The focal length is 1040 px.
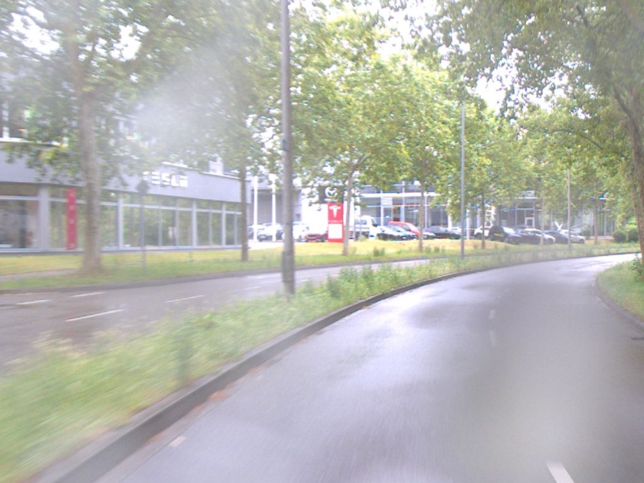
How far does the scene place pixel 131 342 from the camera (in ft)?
38.4

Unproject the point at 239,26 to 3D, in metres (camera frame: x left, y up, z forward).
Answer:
(2.79, 6.97, 35.76)

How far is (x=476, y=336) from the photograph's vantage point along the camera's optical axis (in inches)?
682

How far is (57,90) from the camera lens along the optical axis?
127 feet

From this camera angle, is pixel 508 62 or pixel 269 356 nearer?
pixel 269 356

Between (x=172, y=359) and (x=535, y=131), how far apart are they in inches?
1457

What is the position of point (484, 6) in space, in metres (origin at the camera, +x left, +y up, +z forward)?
(-4.08, 5.63, 25.93)

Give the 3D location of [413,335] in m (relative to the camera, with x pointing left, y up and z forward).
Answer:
(-1.48, -1.44, 16.70)

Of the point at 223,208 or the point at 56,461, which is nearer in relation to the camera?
the point at 56,461

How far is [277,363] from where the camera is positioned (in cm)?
1254

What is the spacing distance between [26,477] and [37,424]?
103 centimetres

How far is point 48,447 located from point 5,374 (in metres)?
2.04

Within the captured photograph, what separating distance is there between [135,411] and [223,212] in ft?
206

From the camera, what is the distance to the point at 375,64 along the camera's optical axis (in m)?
59.2

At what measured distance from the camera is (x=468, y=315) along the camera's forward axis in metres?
21.4

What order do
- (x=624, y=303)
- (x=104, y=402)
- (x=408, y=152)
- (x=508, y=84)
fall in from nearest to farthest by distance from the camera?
(x=104, y=402) → (x=624, y=303) → (x=508, y=84) → (x=408, y=152)

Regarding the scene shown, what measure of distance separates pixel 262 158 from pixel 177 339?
4152 cm

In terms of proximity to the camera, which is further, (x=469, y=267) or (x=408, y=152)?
(x=408, y=152)

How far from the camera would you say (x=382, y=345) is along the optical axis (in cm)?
1505

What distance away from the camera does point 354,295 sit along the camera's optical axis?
24168 mm

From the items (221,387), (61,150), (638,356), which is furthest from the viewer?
(61,150)

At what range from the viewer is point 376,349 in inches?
576

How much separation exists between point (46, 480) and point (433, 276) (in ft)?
111
